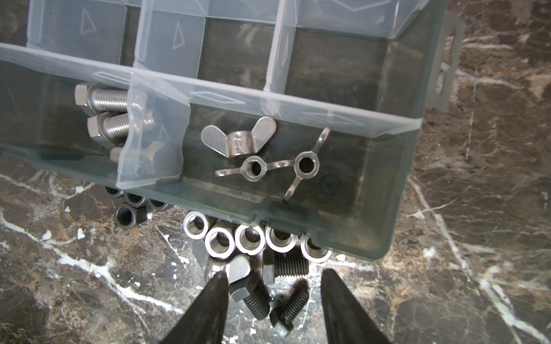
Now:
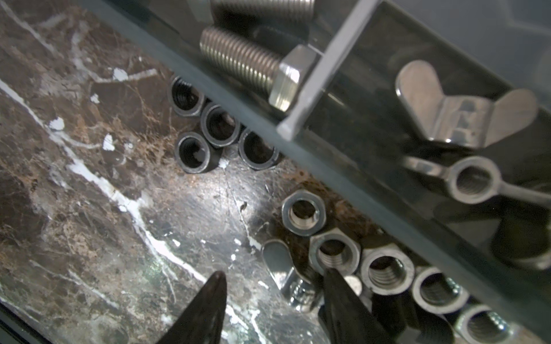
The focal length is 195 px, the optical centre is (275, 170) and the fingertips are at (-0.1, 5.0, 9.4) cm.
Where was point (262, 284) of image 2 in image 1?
[198, 288]
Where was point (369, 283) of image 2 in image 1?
[245, 250]
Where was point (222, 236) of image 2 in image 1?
[163, 265]
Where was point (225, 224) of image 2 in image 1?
[163, 254]
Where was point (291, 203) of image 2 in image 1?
[187, 222]
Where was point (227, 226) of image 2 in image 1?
[164, 255]
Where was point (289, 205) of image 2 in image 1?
[186, 223]
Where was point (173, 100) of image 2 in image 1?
[108, 192]
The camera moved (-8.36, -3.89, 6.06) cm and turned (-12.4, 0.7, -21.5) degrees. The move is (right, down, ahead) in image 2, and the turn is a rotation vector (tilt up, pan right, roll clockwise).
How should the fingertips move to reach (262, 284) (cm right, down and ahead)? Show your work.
Match in image 1: (198, 288)
Lens distortion: small
Corrected for the turn = (198, 288) rotated by (12.4, -0.7, 21.5) degrees = (174, 205)
Disparity in x = 174 − 262 = -88 px
Pixels from centre = 174 − 275 = -101 px
Depth = (focal length × move right − pixels from centre × move ahead) ÷ disparity = (195 × (-8.36) − (-101) × 6.06) ÷ (-88) = (-1630.2 − (-612.06)) ÷ (-88) = -1018.14 ÷ (-88) = 11.6 cm
Right of the camera ≈ -0.8 cm
Down from the camera ≈ 6.4 cm
From the fingertips = (right, down, depth) − fingertips = (-0.8, 6.4, 11.6) − (-0.1, 5.0, 9.4) = (-0.7, 1.4, 2.2) cm
Would closing now pinch that exact spot? no
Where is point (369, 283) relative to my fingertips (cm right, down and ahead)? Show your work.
Match in image 1: (245, 250)
Lens distortion: small
Corrected for the turn = (245, 250) rotated by (12.4, -0.7, 21.5) degrees = (226, 189)
Disparity in x = 226 − 369 = -143 px
Pixels from centre = 226 − 275 = -49 px
Depth = (focal length × move right − pixels from centre × move ahead) ÷ disparity = (195 × (-8.36) − (-49) × 6.06) ÷ (-143) = (-1630.2 − (-296.94)) ÷ (-143) = -1333.26 ÷ (-143) = 9.3 cm
Right of the camera ≈ 4.5 cm
Down from the camera ≈ 5.1 cm
From the fingertips = (right, down, depth) − fingertips = (4.5, 5.1, 9.3) − (-0.1, 5.0, 9.4) = (4.6, 0.1, -0.1) cm
Would closing now pinch that exact spot? maybe
